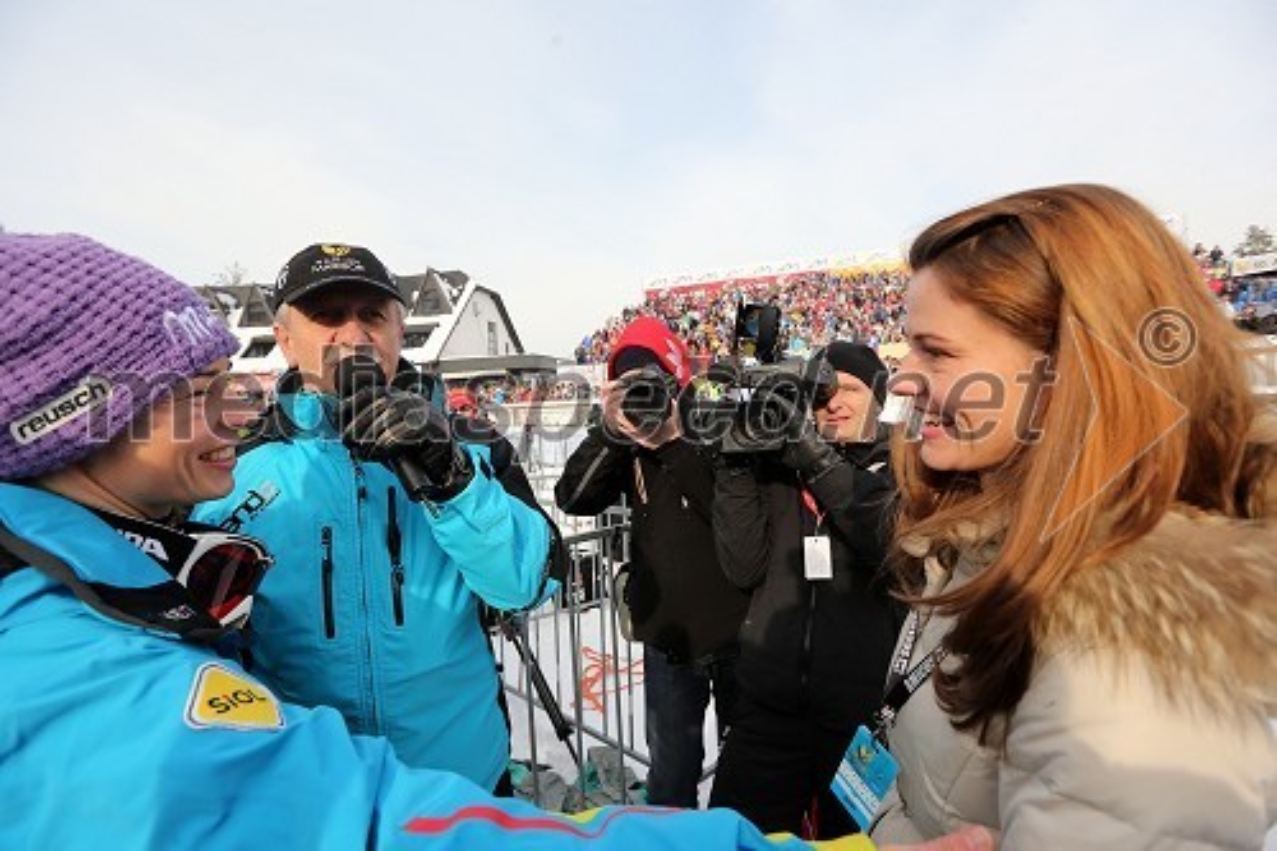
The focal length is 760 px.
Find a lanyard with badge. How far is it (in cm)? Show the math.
Position in the image: (872, 744)
Edge pixels: (851, 816), (915, 612)
Apparent span = √((915 - 851)² + (816 - 612)²) = 214 px
Real span ≈ 28.6 cm
Depth = focal length · real span / apparent span = 760 · 28.6 / 214 = 101.6 cm
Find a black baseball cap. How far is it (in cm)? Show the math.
Position in the image: (330, 272)
Edge pixels: (277, 279), (386, 269)
Apparent span = √((386 - 277)² + (279 - 269)²) = 109 px
Real span ≈ 18.2 cm
Depth = focal length · real span / apparent span = 760 · 18.2 / 109 = 126.9 cm
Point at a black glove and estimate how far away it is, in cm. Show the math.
Position in the image: (407, 440)
Edge pixels: (348, 397), (463, 486)
Apparent span = √((463 - 348)² + (486 - 397)²) = 145 px
Real span ≈ 19.7 cm
Depth = focal length · real span / apparent span = 760 · 19.7 / 145 = 103.3 cm
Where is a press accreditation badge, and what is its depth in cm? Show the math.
Position in the image: (864, 778)
Edge pixels: (861, 829), (869, 732)
Apparent span = √((869 - 861)² + (829 - 732)²) = 97 px
Real span ≈ 13.1 cm
Depth = focal length · real span / apparent span = 760 · 13.1 / 97 = 102.6 cm
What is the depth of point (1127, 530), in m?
0.690
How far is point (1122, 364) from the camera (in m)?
0.702
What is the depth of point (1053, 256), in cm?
74.5
